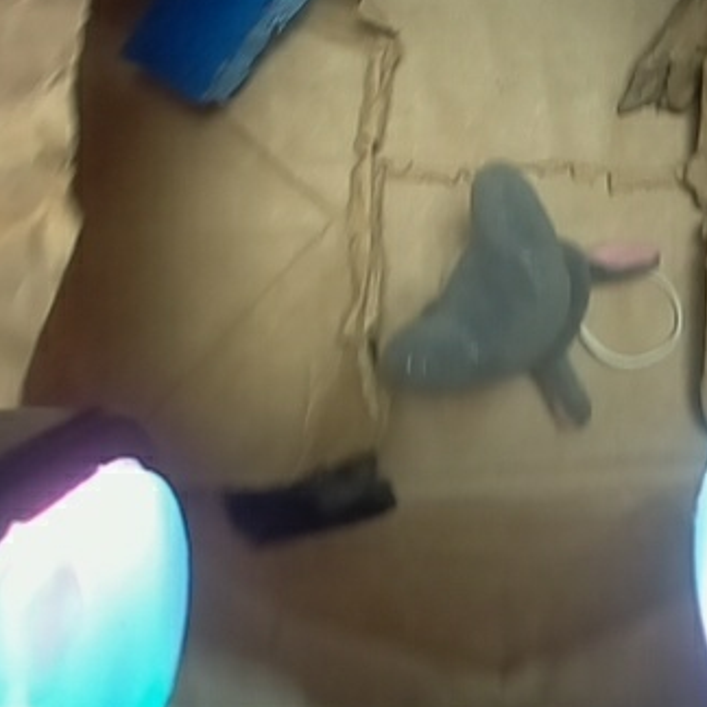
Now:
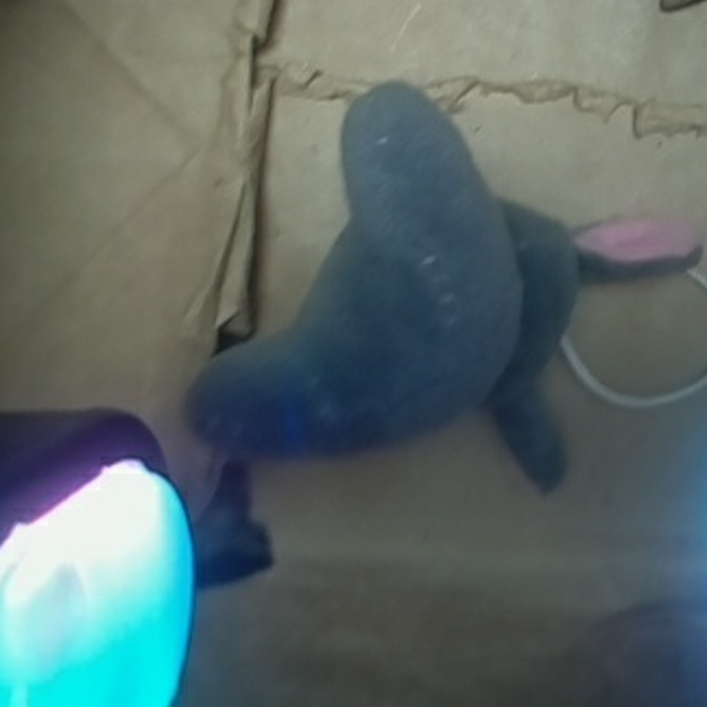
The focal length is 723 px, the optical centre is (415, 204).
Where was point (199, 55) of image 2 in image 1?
[333, 157]
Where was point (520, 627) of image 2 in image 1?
[572, 527]
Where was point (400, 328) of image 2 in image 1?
[513, 296]
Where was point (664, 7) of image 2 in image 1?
[619, 112]
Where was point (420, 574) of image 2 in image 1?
[500, 499]
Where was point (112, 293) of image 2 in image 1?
[278, 320]
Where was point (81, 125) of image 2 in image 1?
[252, 207]
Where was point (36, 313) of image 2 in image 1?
[220, 339]
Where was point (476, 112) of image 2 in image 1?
hidden
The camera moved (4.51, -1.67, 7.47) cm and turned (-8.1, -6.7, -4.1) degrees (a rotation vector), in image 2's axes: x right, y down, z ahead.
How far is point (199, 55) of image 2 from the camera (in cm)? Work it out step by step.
Match in image 1: (333, 157)
Lens distortion: small
Corrected for the turn = (333, 157) rotated by (8.1, 6.7, 4.1) degrees = (424, 50)
Shift in x = 424 − 199 = 225 px
Pixels from centre = 424 − 415 = 9 px
Depth = (focal length × move right − pixels from centre × move ahead) ÷ shift = (723 × 4.51 − 9 × 7.47) ÷ 225 = (3260.73 − 67.23) ÷ 225 = 3193.5 ÷ 225 = 14.2 cm
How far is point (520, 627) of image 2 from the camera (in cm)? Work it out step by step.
Match in image 1: (572, 527)
Lens distortion: too large to triangulate
Depth ≈ 14.5 cm
